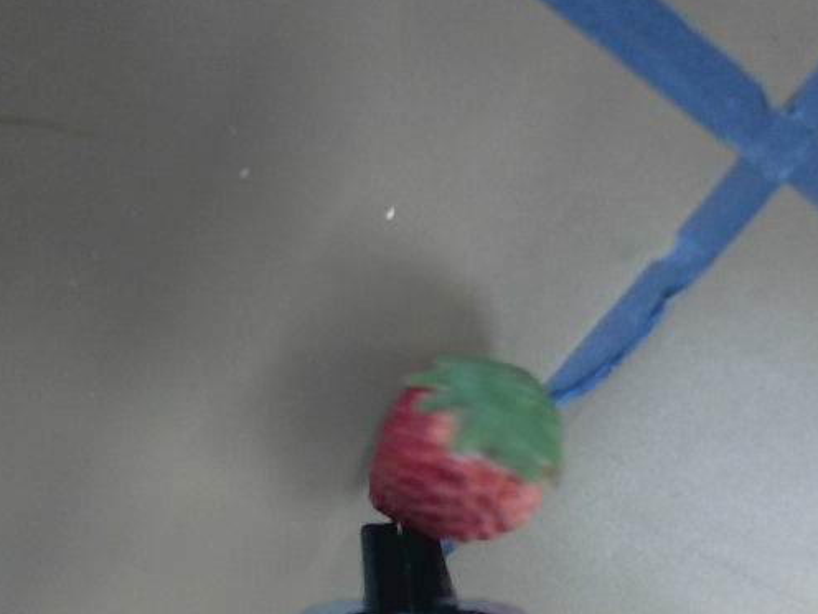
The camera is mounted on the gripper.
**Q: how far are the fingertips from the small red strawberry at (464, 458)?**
37 mm

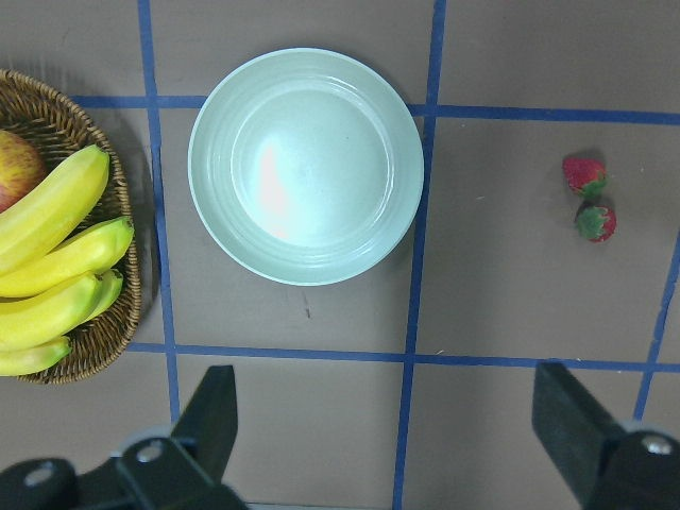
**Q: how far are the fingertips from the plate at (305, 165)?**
300 mm

